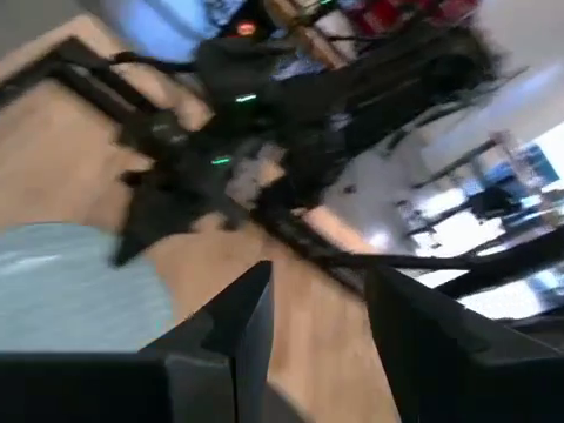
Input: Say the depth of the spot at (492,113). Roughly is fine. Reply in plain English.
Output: The distance from the camera to the spot at (492,113) is 141 in.
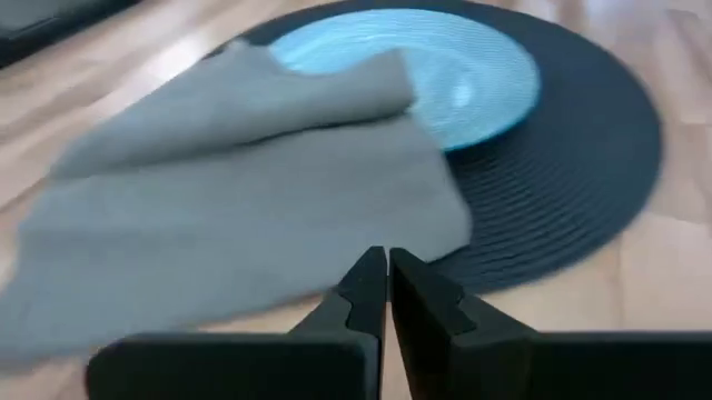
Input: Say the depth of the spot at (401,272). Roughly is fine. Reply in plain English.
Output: The distance from the camera to the spot at (401,272) is 3 in.
